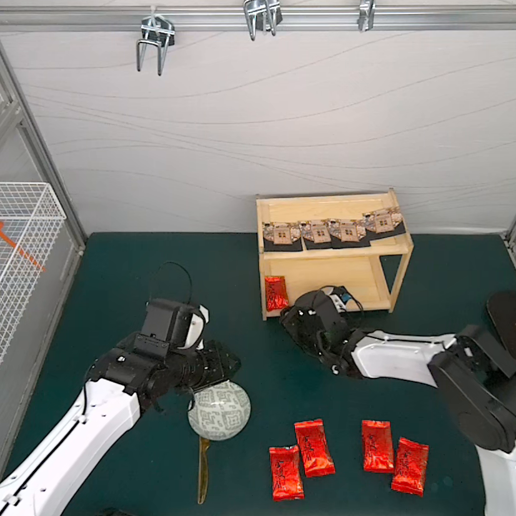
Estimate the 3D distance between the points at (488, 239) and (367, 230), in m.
0.491
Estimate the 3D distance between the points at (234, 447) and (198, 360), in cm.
25.4
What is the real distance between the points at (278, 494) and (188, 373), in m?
0.302
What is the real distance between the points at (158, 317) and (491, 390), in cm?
43.6
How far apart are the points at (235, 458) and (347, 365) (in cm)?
29.9
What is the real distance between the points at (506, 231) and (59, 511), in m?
1.234
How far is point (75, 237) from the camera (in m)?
1.235
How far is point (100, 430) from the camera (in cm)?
49.7
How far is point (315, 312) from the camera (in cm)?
76.7
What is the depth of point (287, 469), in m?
0.825
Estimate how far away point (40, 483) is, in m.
0.439
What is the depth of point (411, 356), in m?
0.612
